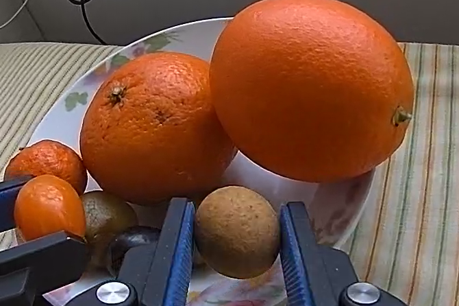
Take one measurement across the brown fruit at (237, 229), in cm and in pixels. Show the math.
Physical size ≈ 2.6 cm
Opposite edges: (237, 186), (237, 278)
Size in the image = 278 - 186 = 92 px
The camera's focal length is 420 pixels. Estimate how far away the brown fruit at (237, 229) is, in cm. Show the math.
Depth = focal length · physical size / size in the image = 420 · 2.6 / 92 = 11.9 cm
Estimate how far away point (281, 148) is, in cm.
13.5
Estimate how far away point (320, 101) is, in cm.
12.1
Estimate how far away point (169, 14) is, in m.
0.48
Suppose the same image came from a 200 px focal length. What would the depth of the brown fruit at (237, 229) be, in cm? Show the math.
Depth = focal length · physical size / size in the image = 200 · 2.6 / 92 = 5.7 cm
